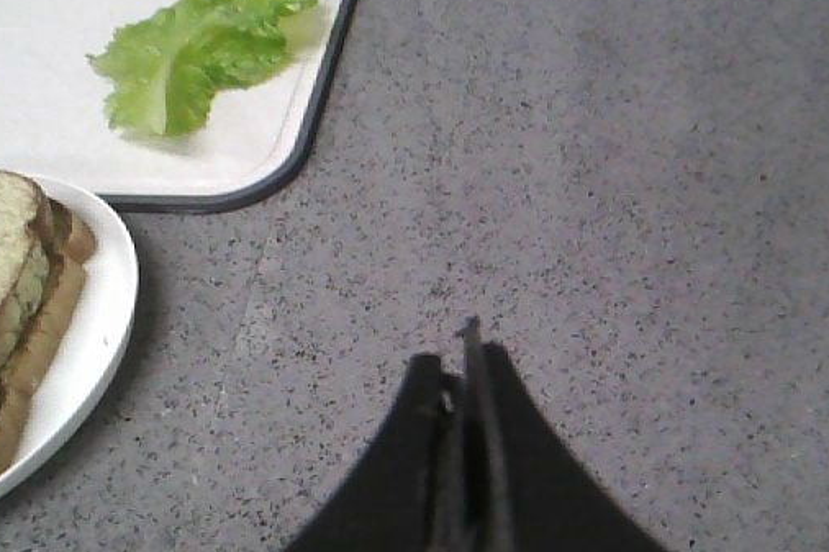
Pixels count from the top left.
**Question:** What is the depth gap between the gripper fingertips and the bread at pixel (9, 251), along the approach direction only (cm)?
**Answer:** Around 20.7 centimeters to go.

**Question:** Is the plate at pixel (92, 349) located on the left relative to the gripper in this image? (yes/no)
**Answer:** Yes

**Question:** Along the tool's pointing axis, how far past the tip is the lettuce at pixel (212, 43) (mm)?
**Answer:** 365 millimeters more.

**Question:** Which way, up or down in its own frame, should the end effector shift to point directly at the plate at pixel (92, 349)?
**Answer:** For pointing at the plate at pixel (92, 349), the required vertical shift in the end effector's frame is down.

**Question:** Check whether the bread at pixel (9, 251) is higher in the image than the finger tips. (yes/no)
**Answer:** Yes.

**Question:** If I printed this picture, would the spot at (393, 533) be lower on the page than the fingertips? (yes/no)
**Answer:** Yes.

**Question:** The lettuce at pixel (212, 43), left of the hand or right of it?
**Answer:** Left for the lettuce at pixel (212, 43).

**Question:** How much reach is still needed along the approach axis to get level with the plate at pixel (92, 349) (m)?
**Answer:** 0.200 meters.

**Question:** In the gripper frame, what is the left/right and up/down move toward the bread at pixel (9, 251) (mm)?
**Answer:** The alignment correction needed for the bread at pixel (9, 251) in the gripper's own frame is 185 millimeters to the left and 70 millimeters down.

